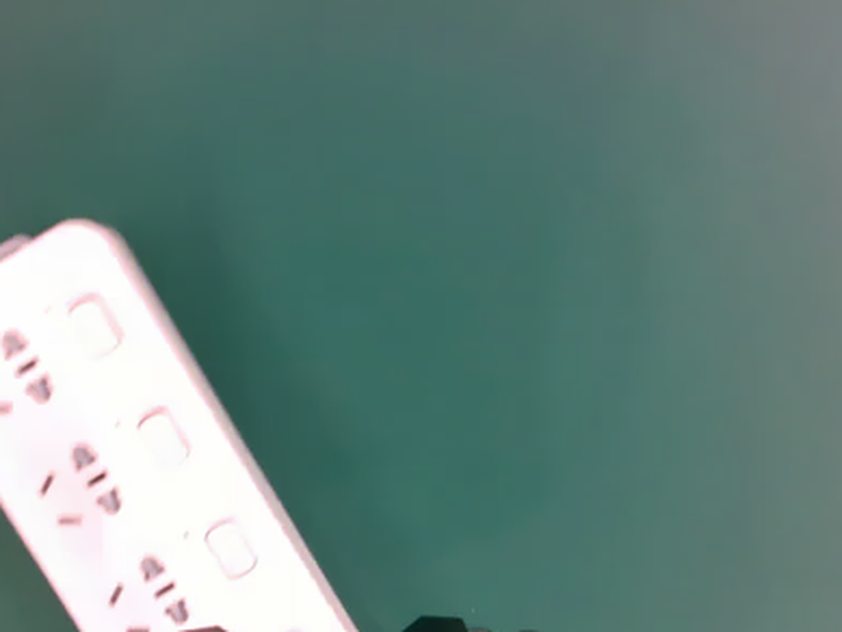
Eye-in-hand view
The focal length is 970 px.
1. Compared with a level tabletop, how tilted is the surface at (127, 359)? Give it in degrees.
~2 deg.
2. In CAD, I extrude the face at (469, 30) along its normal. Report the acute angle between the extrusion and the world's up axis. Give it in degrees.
~0 deg.
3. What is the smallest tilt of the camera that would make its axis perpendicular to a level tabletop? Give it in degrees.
~5 deg.
